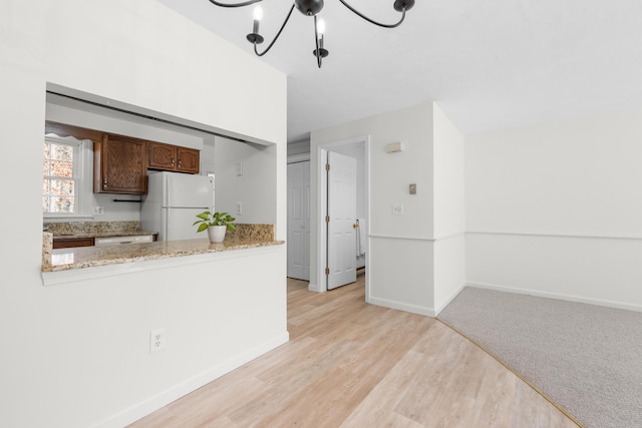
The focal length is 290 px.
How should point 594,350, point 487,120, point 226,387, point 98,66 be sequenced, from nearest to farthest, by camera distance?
point 98,66 < point 226,387 < point 594,350 < point 487,120

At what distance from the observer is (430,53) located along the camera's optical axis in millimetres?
2279

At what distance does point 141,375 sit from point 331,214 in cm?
303

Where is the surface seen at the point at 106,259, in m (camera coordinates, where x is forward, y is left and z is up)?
(1.50, 1.10, -0.23)

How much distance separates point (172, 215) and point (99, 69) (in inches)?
112

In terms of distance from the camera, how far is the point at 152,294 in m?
1.68

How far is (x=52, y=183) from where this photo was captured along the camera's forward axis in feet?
12.2

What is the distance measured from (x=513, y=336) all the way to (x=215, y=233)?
2.79 m

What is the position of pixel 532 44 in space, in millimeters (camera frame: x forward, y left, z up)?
(2139, -1542, 1238)

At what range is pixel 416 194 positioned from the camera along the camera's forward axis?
3311mm

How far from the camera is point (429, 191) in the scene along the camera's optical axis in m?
3.21

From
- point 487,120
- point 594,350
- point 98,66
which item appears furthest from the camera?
point 487,120

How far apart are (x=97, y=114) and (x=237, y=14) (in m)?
3.16

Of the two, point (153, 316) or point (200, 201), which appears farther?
point (200, 201)

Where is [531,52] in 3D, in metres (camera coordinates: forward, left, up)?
(2.25, -1.61, 1.24)

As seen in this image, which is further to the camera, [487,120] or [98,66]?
[487,120]

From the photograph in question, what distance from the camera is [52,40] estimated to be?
4.44ft

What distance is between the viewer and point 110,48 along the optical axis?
1.54 meters

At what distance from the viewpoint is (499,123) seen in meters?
4.00

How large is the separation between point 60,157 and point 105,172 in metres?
0.56

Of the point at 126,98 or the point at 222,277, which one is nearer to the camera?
the point at 126,98

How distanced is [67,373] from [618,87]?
4780mm

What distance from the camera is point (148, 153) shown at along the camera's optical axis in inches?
171
